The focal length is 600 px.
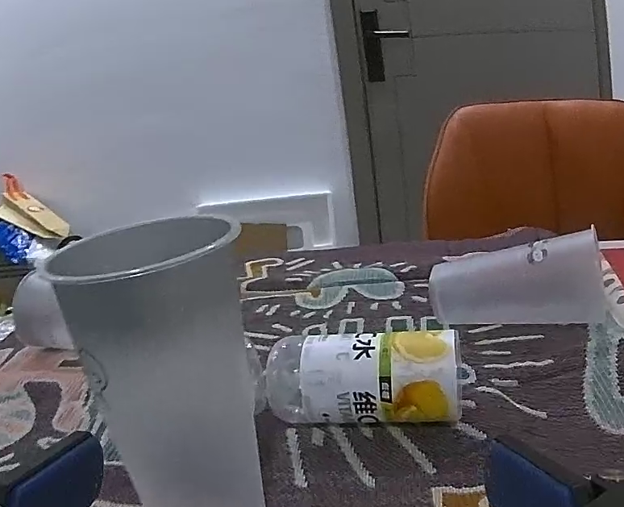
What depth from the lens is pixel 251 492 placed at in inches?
10.81

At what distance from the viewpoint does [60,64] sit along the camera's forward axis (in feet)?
6.351

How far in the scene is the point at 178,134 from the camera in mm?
1983

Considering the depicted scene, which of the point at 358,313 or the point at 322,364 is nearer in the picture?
the point at 322,364

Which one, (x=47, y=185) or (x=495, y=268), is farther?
(x=47, y=185)

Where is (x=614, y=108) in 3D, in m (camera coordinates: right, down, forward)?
(0.528, -0.260, 0.936)

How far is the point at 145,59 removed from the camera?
75.16 inches

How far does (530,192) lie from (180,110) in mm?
1335

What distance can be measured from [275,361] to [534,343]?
0.221m

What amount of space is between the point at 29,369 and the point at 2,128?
183.6 centimetres

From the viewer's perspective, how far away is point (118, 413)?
0.779 feet

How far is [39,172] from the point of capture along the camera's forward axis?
207.7 cm

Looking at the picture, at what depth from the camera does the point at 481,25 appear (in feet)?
5.787

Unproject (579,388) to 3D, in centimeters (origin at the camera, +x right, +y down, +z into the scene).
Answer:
(19.7, 9.6, 40.3)

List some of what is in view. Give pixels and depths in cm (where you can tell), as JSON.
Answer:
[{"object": "cup", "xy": [176, 399], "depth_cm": 23.5}, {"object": "clear plastic bottle", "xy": [365, 379]}, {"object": "orange chair", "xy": [563, 169], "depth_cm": 96.1}]

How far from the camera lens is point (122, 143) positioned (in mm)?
2015

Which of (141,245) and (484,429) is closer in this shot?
(141,245)
